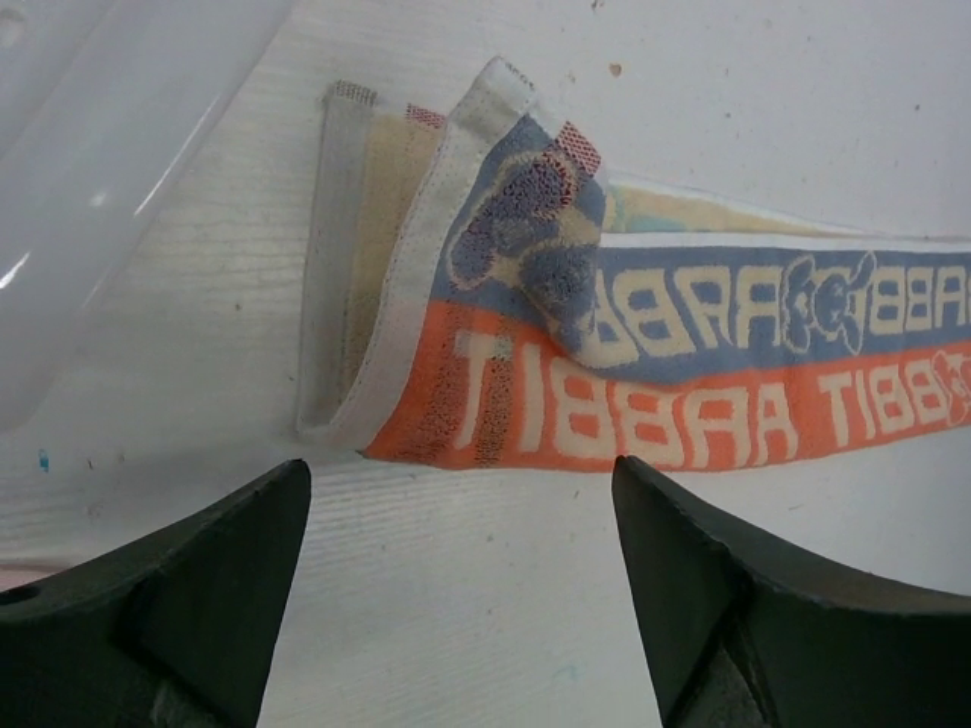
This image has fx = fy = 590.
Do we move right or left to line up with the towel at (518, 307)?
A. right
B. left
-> A
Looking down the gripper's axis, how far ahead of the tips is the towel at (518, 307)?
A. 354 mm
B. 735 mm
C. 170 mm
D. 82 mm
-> D
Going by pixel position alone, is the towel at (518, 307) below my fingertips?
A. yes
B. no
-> B
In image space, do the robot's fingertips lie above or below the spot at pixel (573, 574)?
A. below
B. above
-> B
